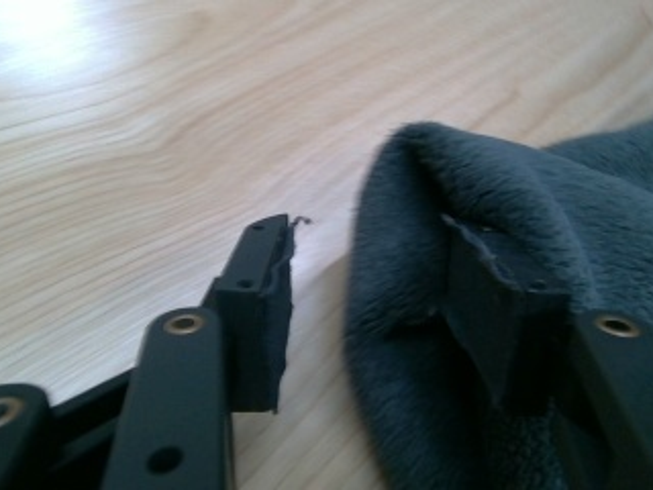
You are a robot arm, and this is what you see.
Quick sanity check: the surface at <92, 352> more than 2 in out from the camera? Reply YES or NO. YES
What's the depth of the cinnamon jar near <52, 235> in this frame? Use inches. This photo doesn't show any cinnamon jar.
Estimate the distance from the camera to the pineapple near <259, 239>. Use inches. I can't see the pineapple here.
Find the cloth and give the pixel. <525, 205>
